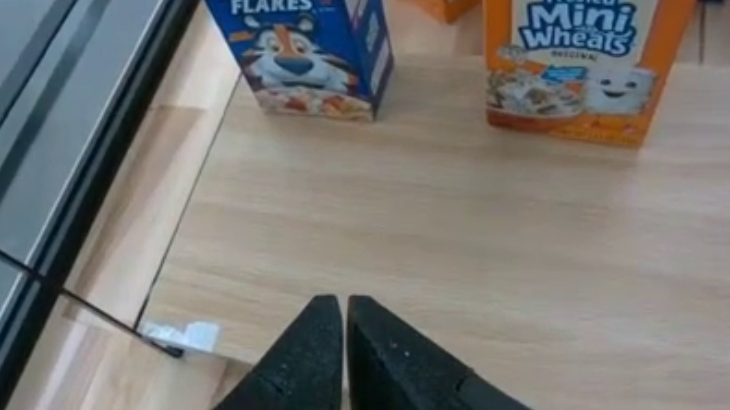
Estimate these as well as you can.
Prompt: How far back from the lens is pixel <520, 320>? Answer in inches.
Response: 11

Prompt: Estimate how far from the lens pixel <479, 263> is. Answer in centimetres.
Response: 29

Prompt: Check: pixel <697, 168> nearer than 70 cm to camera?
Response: yes

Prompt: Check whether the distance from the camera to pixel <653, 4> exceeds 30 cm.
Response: no

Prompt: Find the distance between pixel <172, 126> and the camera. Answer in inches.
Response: 17

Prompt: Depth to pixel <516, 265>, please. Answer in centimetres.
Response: 29

